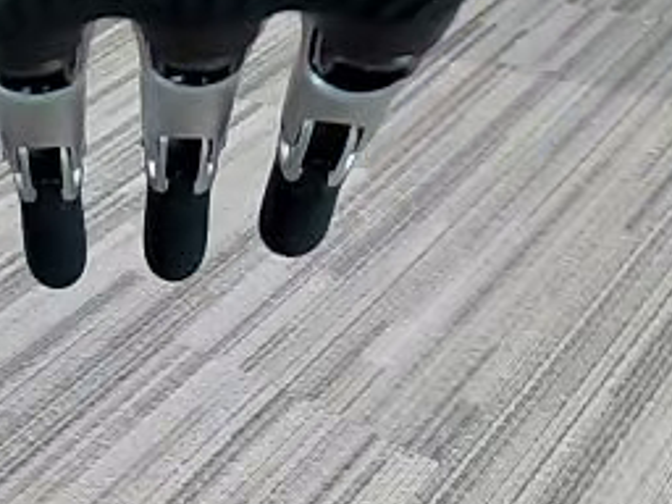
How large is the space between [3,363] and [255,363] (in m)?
0.288

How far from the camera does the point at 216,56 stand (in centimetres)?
13.9

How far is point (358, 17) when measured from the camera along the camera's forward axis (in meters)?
0.095

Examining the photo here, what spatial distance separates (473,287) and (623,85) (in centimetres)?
52.1

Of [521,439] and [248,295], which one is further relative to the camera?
[248,295]

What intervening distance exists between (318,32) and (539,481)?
758 millimetres

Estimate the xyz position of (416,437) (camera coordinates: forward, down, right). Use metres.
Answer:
(0.833, 0.180, 0.079)

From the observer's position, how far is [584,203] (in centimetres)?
116.3

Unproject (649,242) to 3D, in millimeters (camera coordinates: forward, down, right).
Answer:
(1104, 0, 348)

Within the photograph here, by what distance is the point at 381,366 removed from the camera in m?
0.912

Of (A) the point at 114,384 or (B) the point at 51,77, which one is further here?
(A) the point at 114,384

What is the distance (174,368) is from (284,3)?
0.831m

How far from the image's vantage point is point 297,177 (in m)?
0.159

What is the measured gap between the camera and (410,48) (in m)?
0.104

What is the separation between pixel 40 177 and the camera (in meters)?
0.163

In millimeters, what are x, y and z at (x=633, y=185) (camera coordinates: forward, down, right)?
(1197, -71, 354)

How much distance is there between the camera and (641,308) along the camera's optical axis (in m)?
1.008

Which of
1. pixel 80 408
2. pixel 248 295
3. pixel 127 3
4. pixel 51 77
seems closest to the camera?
pixel 127 3

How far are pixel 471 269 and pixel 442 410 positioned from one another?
234mm

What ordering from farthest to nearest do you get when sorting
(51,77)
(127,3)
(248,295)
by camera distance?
(248,295) → (51,77) → (127,3)

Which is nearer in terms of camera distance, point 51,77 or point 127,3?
point 127,3

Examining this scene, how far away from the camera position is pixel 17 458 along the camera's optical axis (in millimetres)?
773

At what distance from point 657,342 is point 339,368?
32.1cm
